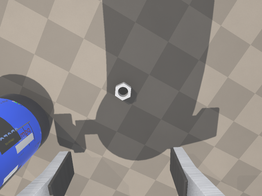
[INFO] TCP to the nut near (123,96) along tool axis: 21 mm
